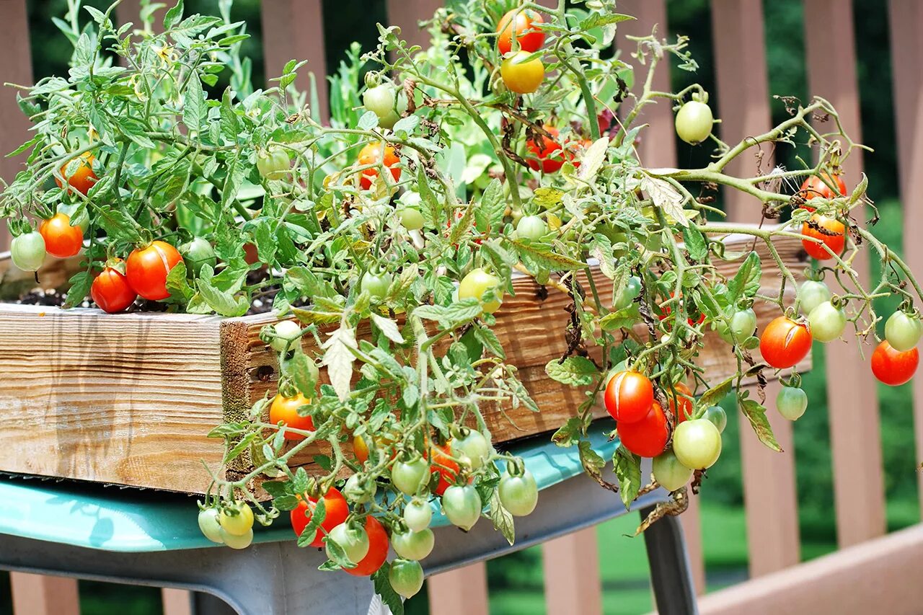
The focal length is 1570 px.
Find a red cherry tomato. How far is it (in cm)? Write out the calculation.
Location: (373, 549)
Edges: (365, 575), (381, 522)
Size in the image = sqrt((381 - 365)^2 + (575 - 522)^2) = 55 px
Physical size ≈ 2.9 cm
Depth = focal length * physical size / size in the image = 1570 * 2.9 / 55 = 82.8 cm
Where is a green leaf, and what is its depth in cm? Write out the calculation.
Location: (626, 474)
Edges: (623, 444), (630, 507)
Size in the image = sqrt((630 - 623)^2 + (507 - 444)^2) = 63 px
Physical size ≈ 3.5 cm
Depth = focal length * physical size / size in the image = 1570 * 3.5 / 63 = 87.2 cm
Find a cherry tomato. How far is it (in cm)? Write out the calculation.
Location: (329, 516)
Edges: (293, 529), (345, 500)
Size in the image = sqrt((345 - 293)^2 + (529 - 500)^2) = 60 px
Physical size ≈ 3.1 cm
Depth = focal length * physical size / size in the image = 1570 * 3.1 / 60 = 81.1 cm
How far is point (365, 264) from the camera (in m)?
0.842
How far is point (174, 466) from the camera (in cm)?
91.7
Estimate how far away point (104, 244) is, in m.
0.999
